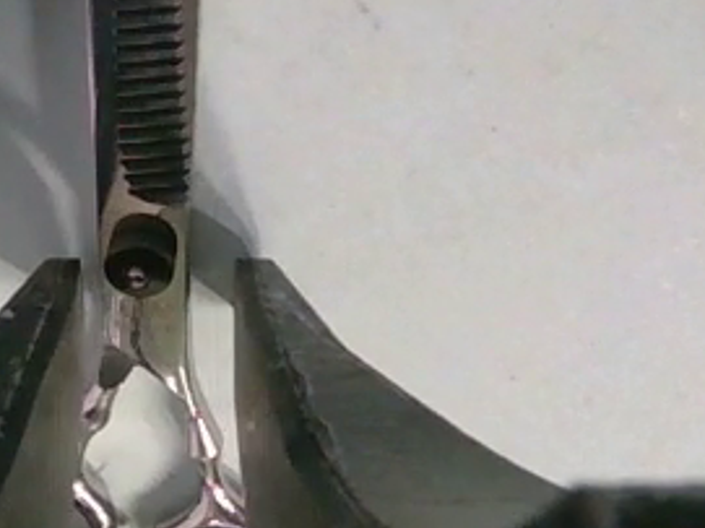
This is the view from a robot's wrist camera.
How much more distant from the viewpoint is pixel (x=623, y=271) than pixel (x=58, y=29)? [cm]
2.7 cm
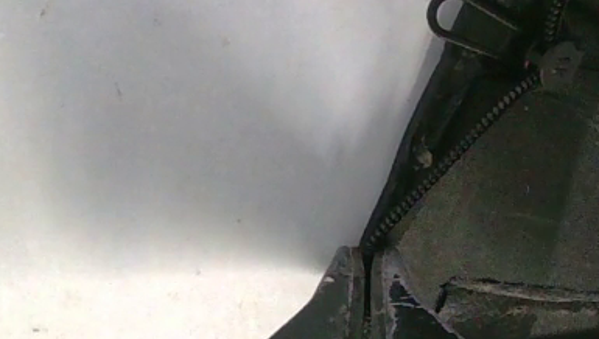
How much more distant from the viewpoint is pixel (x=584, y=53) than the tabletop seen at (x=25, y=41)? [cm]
2.3 cm
